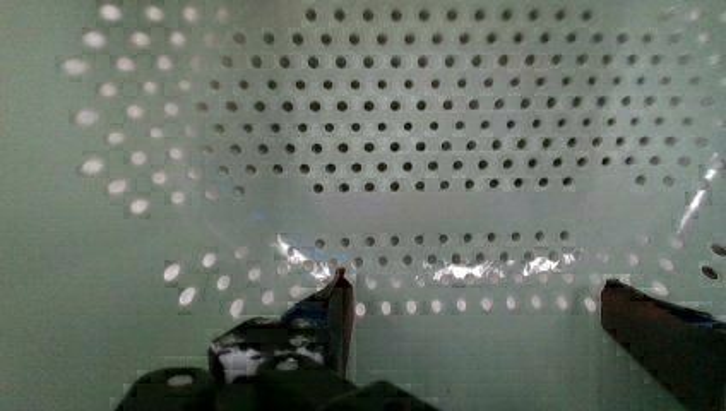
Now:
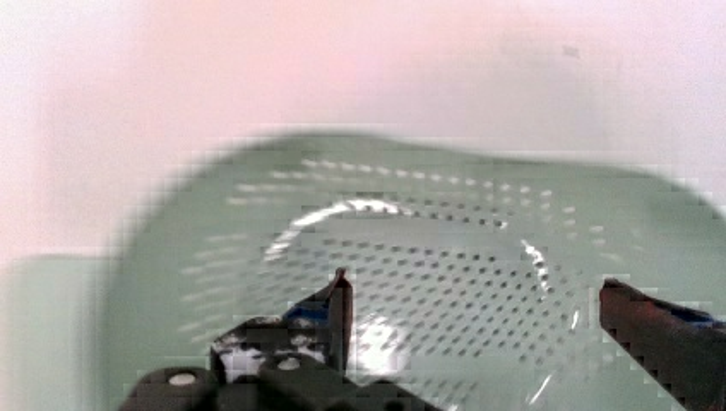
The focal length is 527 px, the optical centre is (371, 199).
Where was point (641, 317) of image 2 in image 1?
on the gripper
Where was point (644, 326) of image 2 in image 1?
on the gripper
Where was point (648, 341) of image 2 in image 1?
on the gripper
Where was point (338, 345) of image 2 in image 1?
on the gripper
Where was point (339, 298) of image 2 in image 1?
on the gripper
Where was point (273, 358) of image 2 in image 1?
on the gripper
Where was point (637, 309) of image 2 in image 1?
on the gripper
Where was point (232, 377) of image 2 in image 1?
on the gripper
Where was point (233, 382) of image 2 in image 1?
on the gripper
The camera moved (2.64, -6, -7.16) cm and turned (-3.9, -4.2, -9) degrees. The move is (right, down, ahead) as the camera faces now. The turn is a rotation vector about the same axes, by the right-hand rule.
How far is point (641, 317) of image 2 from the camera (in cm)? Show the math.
Match in image 1: it moves with the camera, so can't triangulate
Depth by eye ≈ 14.9 cm
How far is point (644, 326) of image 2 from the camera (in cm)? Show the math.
Match in image 1: it moves with the camera, so can't triangulate
Depth by eye ≈ 14.7 cm
